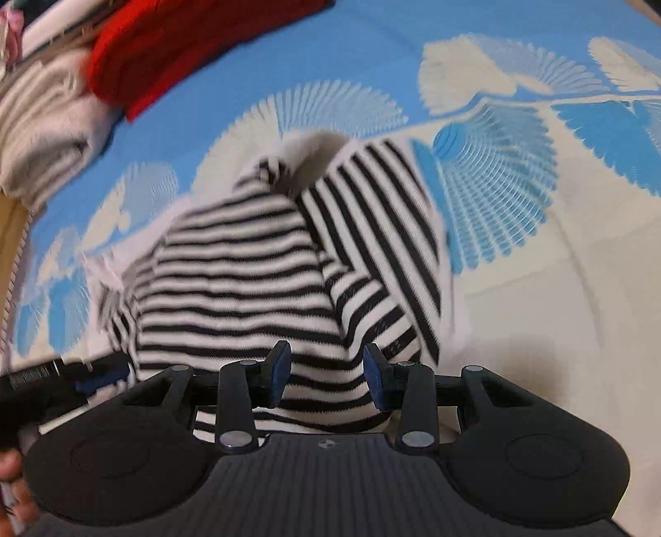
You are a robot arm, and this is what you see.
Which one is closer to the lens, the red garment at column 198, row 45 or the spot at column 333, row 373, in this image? The spot at column 333, row 373
